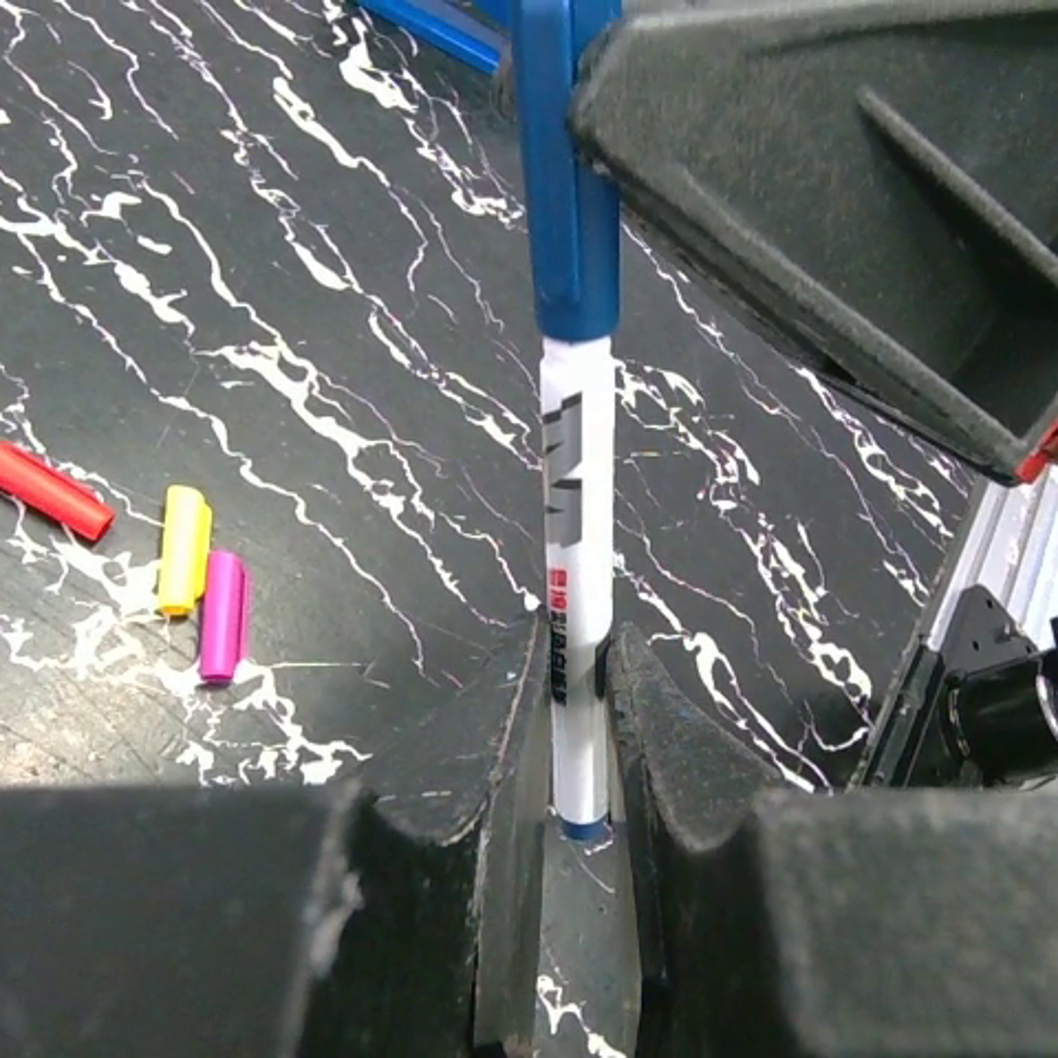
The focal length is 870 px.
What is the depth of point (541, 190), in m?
0.098
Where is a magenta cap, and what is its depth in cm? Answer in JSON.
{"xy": [223, 605], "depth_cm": 27.8}
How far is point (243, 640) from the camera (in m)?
0.286
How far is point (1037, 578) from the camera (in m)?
0.590
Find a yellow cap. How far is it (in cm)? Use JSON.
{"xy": [186, 508], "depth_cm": 28.3}
